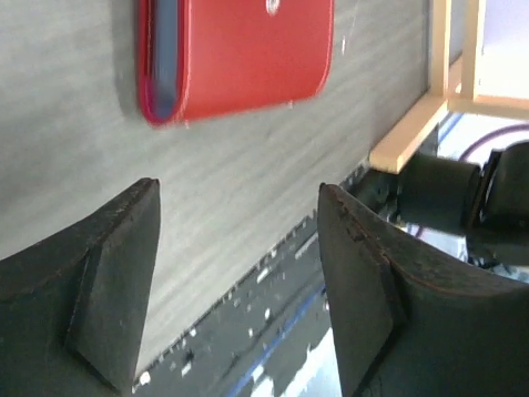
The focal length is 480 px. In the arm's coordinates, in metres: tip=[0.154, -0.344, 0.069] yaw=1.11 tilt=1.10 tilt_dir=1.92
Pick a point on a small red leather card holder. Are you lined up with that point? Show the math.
Small red leather card holder: at (236, 22)
Spot straight below the gripper: (122, 169)
Gap right in the picture ≈ 0.035 m
Gap up in the picture ≈ 0.054 m
Picture right, in the arm's axes = (cos(yaw), sin(yaw)) = (cos(1.11), sin(1.11)) = (0.445, 0.896)
Picture up, in the arm's axes = (-sin(yaw), cos(yaw)) = (-0.896, 0.445)
Move = gap right · picture right + gap up · picture up = 0.035 · (0.445, 0.896) + 0.054 · (-0.896, 0.445) = (-0.033, 0.055) m
New position = tip + move = (0.154, -0.344) + (-0.033, 0.055) = (0.121, -0.289) m
Length of the move = √((-0.033)² + 0.055²) = 0.064 m
Lined up (within 0.02 m)? 0.064 ≥ 0.02, so no
